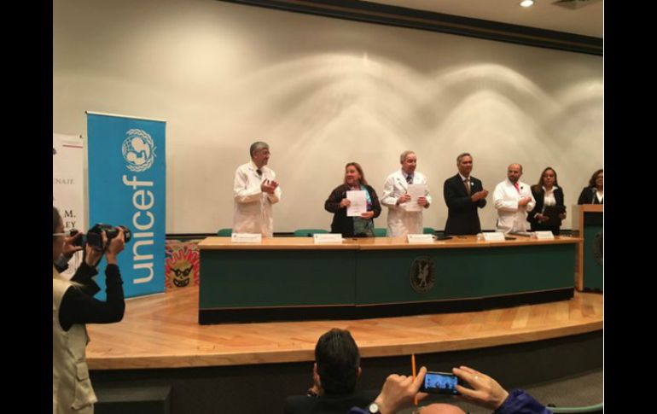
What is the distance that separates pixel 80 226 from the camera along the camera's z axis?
4.12 meters

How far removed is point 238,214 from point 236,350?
5.53 feet

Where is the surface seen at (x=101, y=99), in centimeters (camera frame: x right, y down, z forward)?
(-242, -115, 476)

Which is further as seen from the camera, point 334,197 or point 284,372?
point 334,197

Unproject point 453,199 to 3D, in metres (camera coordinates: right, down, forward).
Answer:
(1.26, -0.08, 4.51)

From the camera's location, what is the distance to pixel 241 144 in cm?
534

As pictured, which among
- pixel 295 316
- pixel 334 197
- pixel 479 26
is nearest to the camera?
pixel 295 316

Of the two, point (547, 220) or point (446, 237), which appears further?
point (547, 220)

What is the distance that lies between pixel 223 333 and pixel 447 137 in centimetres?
437

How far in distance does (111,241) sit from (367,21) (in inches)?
201

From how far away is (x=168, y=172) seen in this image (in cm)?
507

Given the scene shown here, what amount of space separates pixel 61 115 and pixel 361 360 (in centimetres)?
396

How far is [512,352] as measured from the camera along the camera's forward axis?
10.7 ft

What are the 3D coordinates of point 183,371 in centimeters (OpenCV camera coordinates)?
(-86, 98, 264)

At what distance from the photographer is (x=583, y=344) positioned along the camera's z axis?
3.58 meters

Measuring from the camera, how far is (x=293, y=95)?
5.55m

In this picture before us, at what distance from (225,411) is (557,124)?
21.1 ft

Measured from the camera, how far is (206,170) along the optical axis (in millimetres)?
5207

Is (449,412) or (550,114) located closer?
(449,412)

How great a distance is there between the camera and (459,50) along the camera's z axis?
6.29 m

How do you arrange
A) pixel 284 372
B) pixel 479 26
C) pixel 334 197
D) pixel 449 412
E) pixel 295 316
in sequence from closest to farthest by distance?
pixel 449 412, pixel 284 372, pixel 295 316, pixel 334 197, pixel 479 26

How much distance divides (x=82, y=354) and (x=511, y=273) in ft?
12.0

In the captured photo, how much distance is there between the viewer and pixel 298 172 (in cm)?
559
